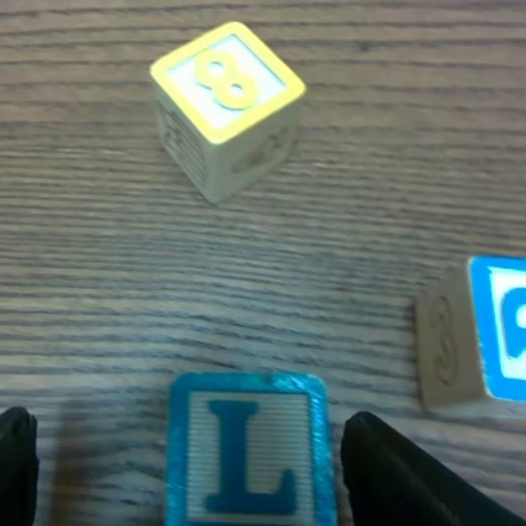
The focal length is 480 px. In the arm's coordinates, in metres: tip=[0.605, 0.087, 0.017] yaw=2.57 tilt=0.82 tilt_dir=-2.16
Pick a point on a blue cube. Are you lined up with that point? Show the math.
Blue cube: pixel (250, 462)
Going straight down, the gripper lands at: (200, 435)
Gap right in the image ≈ 0.009 m
Gap up in the image ≈ -0.005 m
Image right, in the arm's axes = (cos(yaw), sin(yaw)) = (cos(2.57), sin(2.57)) = (-0.841, 0.541)
Image up, in the arm's axes = (-sin(yaw), cos(yaw)) = (-0.541, -0.841)
Move = gap right × image right + gap up × image up = 0.009 × (-0.841, 0.541) + (-0.005) × (-0.541, -0.841) = (-0.005, 0.009) m
New position = tip + move = (0.605, 0.087) + (-0.005, 0.009) = (0.600, 0.096) m
Length of the move = √((-0.005)² + 0.009²) = 0.010 m
Lined up (within 0.02 m)? 0.010 < 0.02, so yes
